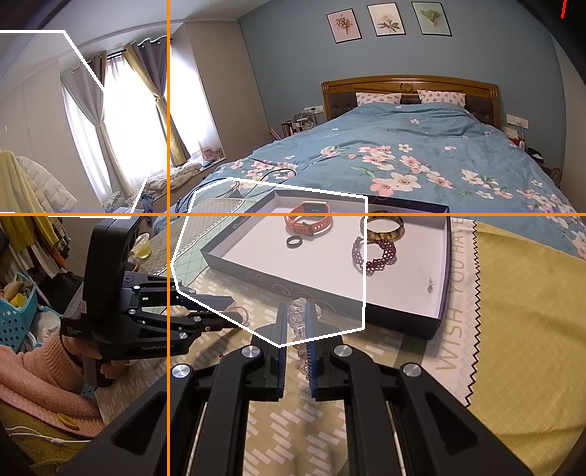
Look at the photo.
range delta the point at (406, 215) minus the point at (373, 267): 4.8 centimeters
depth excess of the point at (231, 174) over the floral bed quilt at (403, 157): 31.8 centimeters
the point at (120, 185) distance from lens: 171.8 centimeters
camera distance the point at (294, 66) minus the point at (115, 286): 181.7 centimeters
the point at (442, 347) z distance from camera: 15.1 centimeters
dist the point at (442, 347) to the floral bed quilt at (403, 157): 73.0 centimeters
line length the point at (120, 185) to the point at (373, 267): 248.2 centimeters
